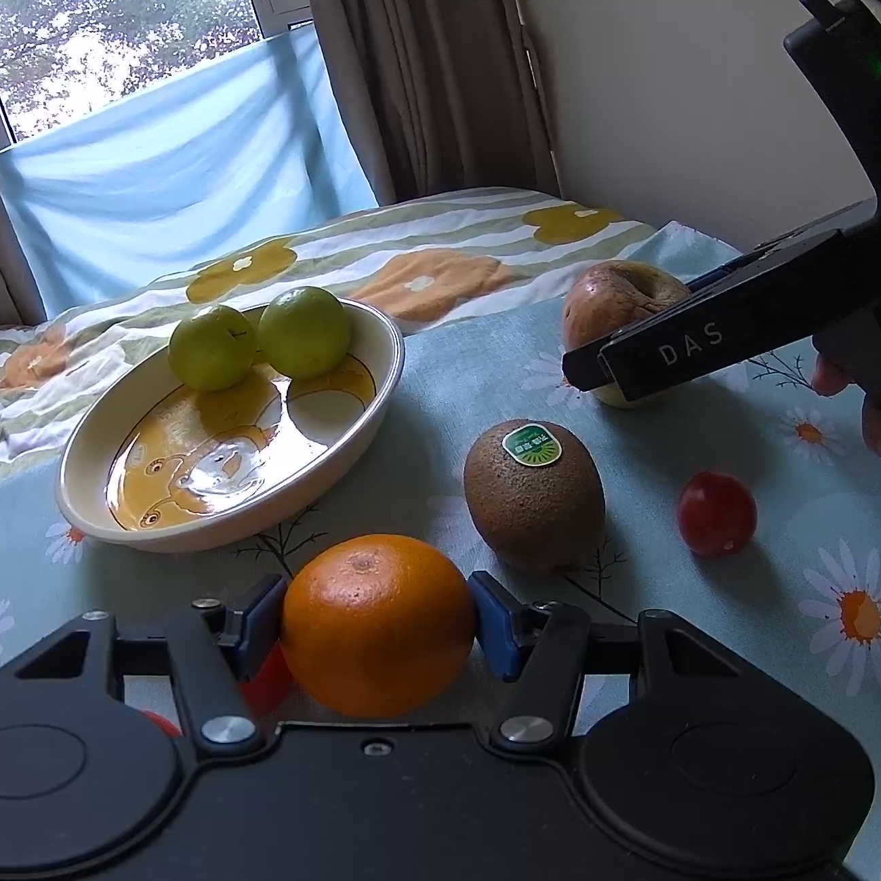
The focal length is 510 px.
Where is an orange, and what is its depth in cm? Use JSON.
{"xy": [379, 616], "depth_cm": 11.7}
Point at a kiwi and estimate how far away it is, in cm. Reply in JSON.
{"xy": [541, 518], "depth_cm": 15.6}
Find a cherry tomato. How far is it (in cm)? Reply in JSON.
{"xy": [718, 512], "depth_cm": 14.3}
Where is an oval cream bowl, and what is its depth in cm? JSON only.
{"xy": [289, 438], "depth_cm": 25.1}
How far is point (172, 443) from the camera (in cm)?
27.5
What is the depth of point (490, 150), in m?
1.204
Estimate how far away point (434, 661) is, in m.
0.118
